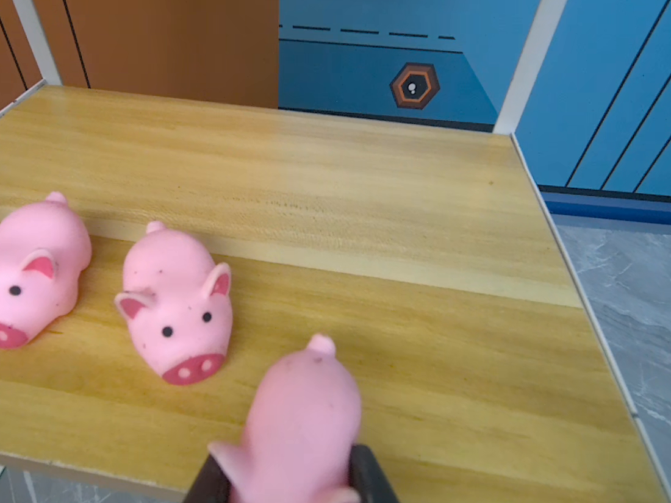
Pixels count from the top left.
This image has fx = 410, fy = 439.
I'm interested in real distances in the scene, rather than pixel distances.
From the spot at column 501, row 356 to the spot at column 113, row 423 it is 0.122 m.
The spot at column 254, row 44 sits 0.379 m from the camera.
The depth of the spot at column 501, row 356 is 0.144 m.
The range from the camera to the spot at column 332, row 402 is 0.092 m.
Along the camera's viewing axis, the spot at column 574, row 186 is 0.485 m out.
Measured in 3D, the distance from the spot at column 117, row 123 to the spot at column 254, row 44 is 0.206 m.
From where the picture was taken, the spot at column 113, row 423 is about 0.113 m away.
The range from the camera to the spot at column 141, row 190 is 0.180 m.
